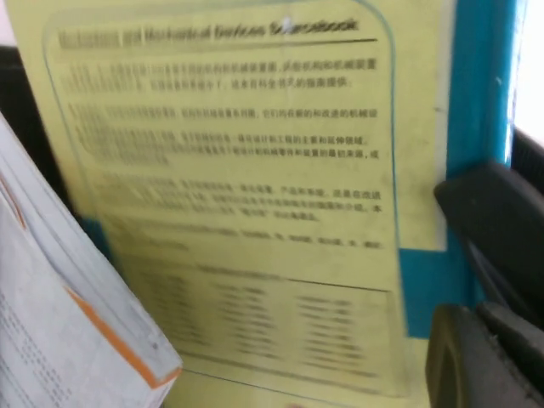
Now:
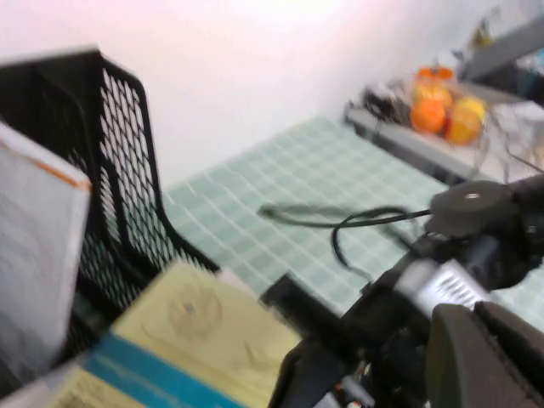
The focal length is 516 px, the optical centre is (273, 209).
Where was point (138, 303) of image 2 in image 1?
out of view
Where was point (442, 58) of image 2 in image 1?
out of view
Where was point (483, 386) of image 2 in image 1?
on the gripper
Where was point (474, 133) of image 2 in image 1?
out of view
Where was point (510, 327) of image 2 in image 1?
on the gripper
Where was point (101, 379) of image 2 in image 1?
out of view
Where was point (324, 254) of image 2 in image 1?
out of view
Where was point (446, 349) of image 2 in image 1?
on the gripper
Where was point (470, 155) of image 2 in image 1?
out of view
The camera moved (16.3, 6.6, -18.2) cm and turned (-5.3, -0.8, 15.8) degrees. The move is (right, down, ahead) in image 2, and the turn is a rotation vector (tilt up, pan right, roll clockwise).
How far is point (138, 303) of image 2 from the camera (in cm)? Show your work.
In image 1: out of view, so can't triangulate
Estimated depth ≈ 48.1 cm
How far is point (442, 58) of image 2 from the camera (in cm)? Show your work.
In image 1: out of view, so can't triangulate
Estimated depth ≈ 140.2 cm
